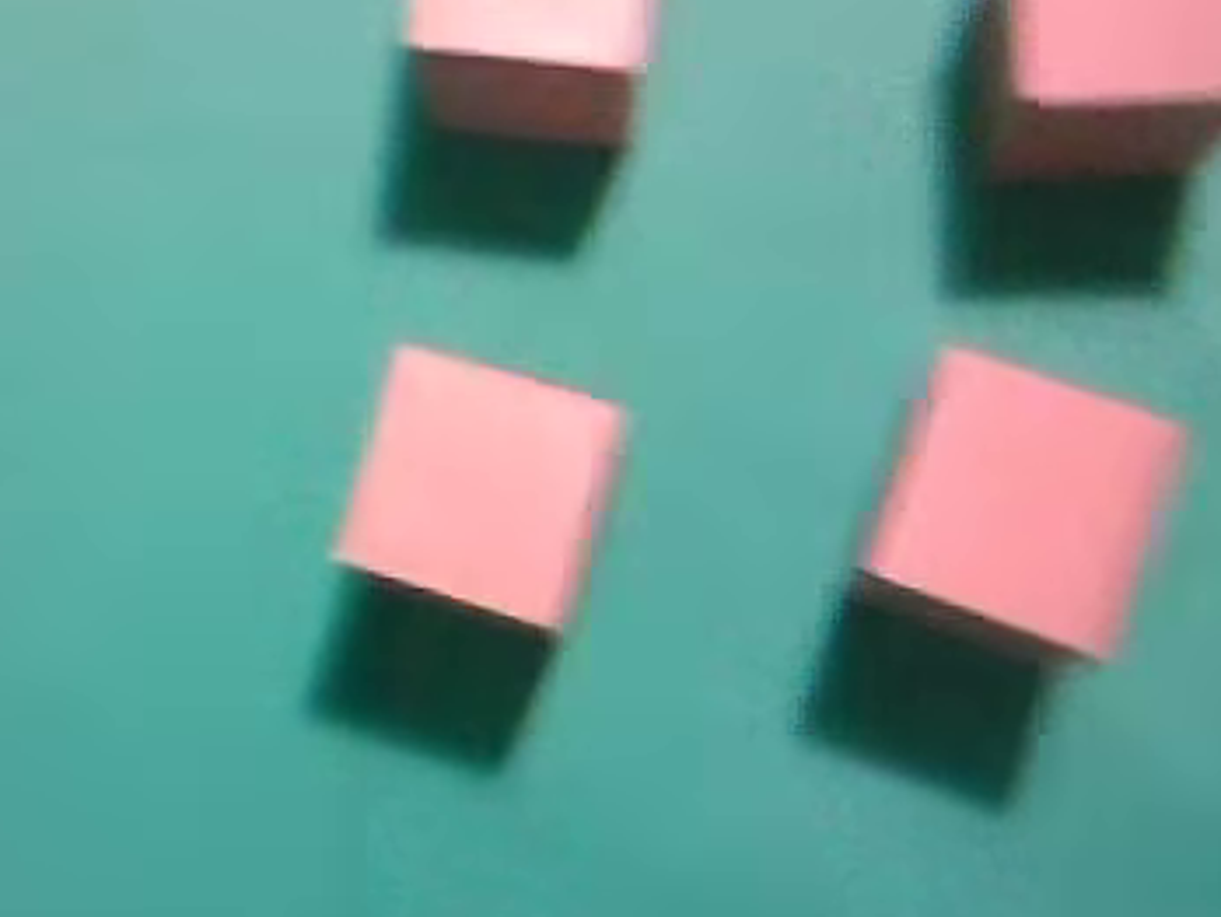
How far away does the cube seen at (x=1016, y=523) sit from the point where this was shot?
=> Around 217mm.
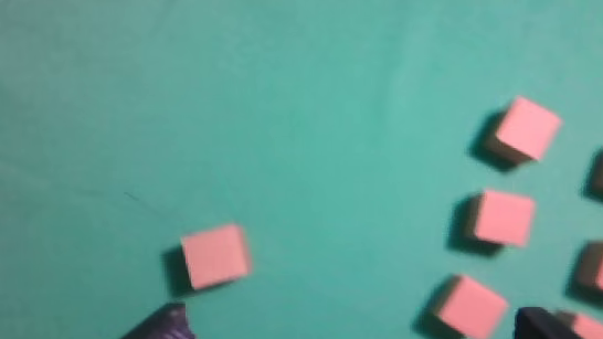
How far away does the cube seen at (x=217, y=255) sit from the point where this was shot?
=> Around 312mm.
